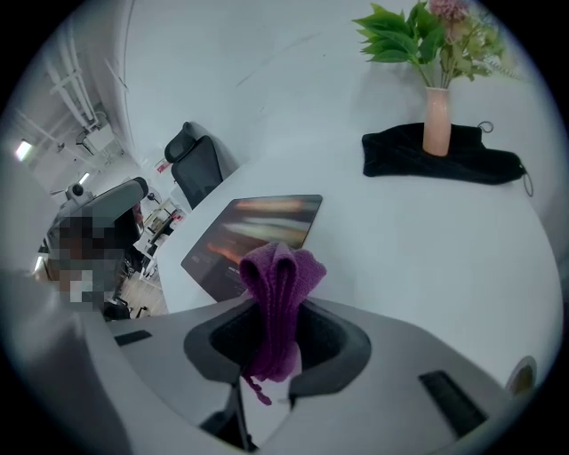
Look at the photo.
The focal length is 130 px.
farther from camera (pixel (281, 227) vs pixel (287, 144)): pixel (287, 144)
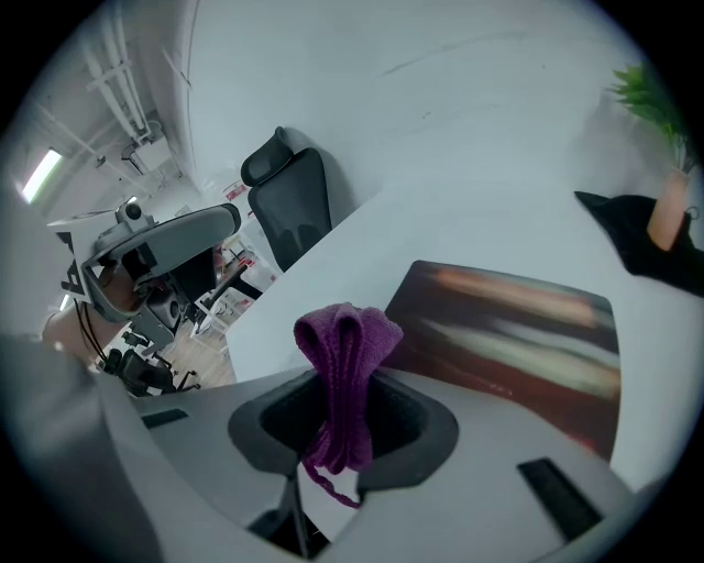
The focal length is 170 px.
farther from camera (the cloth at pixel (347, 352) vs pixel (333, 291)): pixel (333, 291)
